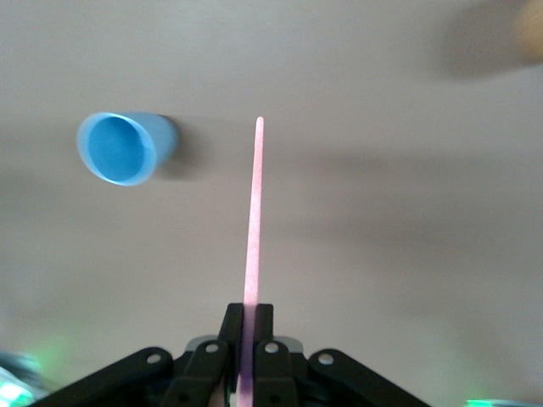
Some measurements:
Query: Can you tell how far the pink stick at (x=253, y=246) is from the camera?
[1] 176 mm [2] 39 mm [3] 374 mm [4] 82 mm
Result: 1
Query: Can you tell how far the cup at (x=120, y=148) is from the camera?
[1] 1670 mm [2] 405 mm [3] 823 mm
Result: 2
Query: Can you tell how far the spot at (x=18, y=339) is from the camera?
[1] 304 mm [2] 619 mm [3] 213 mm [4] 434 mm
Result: 2
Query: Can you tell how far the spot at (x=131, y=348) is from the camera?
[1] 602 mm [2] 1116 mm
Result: 1
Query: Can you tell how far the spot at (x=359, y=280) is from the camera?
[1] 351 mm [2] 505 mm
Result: 2
